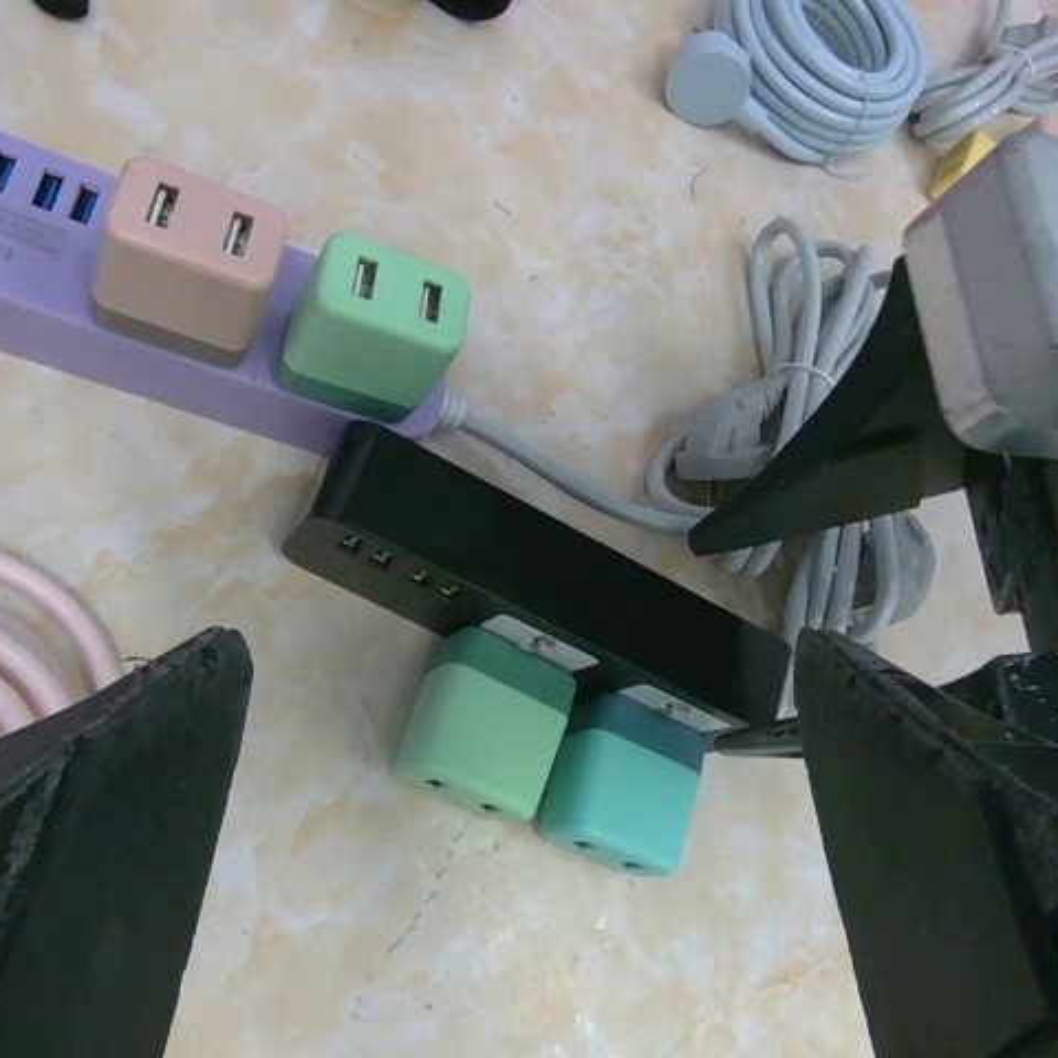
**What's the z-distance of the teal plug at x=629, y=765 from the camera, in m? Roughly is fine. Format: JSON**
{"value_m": 0.29}

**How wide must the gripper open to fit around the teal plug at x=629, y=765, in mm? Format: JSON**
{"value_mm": 45}

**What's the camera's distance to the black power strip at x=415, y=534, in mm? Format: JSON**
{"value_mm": 255}

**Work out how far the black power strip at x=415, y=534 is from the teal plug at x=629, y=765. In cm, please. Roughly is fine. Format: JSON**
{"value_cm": 10}

